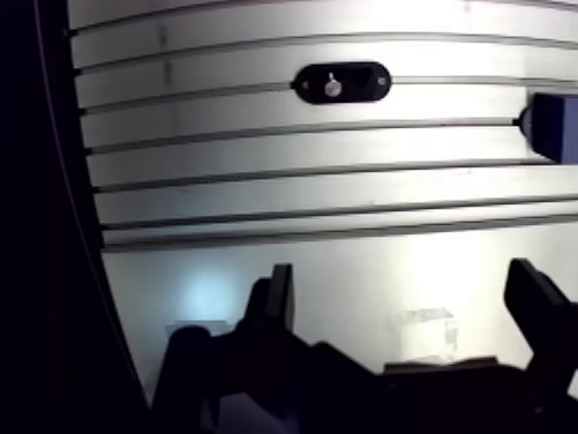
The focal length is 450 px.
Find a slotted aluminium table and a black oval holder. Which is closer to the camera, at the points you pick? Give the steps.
Slotted aluminium table: at (298, 185), depth: about 50.9 cm
Black oval holder: at (340, 82), depth: about 45.9 cm
Compare the depths: 45.9 < 50.9
Closer: black oval holder
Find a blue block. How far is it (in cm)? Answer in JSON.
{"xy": [571, 126], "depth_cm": 42.2}
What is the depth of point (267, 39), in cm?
45.6
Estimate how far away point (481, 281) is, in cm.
54.7
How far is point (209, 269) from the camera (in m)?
0.528
